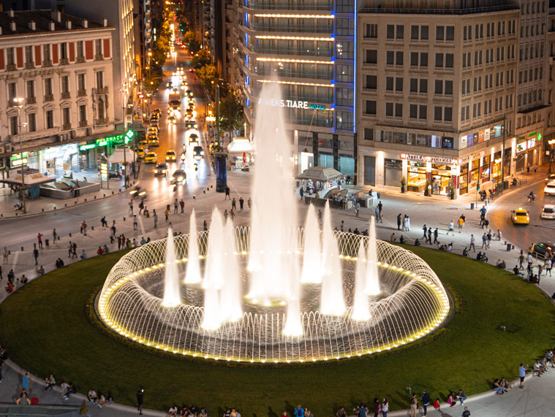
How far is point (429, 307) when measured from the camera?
5587 cm

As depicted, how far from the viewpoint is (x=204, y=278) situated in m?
61.4

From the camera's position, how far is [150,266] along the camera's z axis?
64904 millimetres

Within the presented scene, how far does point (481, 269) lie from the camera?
2577 inches

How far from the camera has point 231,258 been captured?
55131 millimetres

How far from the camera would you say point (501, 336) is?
5221cm

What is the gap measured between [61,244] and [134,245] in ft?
20.3

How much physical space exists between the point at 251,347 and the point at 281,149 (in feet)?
91.4

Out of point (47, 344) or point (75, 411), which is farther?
point (47, 344)

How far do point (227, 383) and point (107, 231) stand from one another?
110ft

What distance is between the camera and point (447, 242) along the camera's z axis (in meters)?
73.5

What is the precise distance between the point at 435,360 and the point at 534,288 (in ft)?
51.6

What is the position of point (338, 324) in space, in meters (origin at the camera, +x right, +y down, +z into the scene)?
(3.53, 6.71, 51.62)

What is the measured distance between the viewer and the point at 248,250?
220 feet

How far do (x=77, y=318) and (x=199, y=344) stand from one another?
9.28 m

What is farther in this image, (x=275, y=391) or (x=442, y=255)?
(x=442, y=255)

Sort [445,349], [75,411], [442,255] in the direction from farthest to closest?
[442,255] → [445,349] → [75,411]

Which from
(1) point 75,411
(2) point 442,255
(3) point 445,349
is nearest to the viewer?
(1) point 75,411

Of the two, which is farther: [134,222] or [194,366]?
[134,222]

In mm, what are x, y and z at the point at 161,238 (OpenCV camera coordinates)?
(-9596, 2495, 73885)

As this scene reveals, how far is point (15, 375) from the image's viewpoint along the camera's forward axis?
47.9 meters

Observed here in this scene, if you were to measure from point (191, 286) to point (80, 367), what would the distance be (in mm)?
13729

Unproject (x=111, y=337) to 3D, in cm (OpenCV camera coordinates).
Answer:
(-968, 751, 5188)
